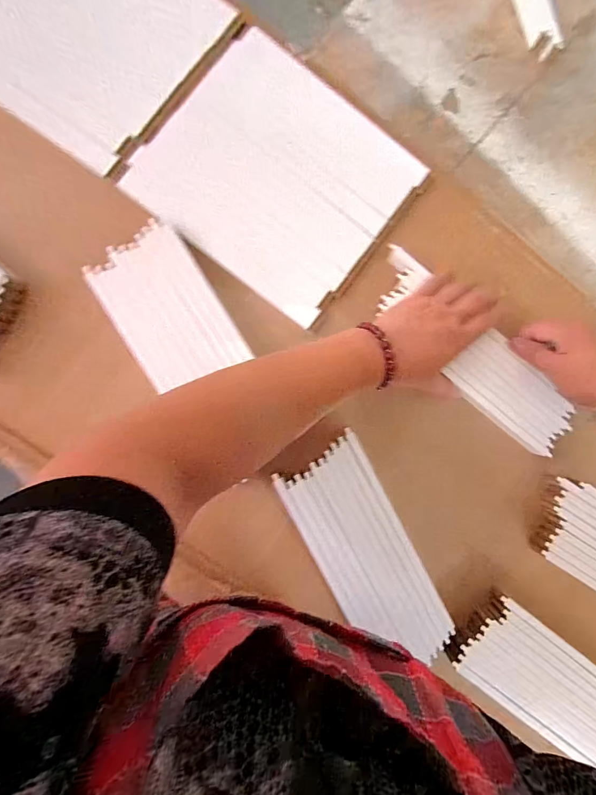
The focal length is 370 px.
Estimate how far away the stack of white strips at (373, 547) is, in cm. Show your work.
Endpoints: (321, 456), (429, 664)
Real span ≈ 24.6 cm
Span in pixels = sqrt((429 - 321)^2 + (664 - 456)^2) = 234 px
Depth = focal length * real span / span in pixels = 370 * 24.6 / 234 = 38.9 cm
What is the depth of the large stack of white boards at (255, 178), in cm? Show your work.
Endpoints: (182, 105), (365, 251)
Real span ≈ 24.4 cm
Span in pixels = sqrt((365 - 182)^2 + (251 - 105)^2) = 234 px
Depth = focal length * real span / span in pixels = 370 * 24.4 / 234 = 38.6 cm
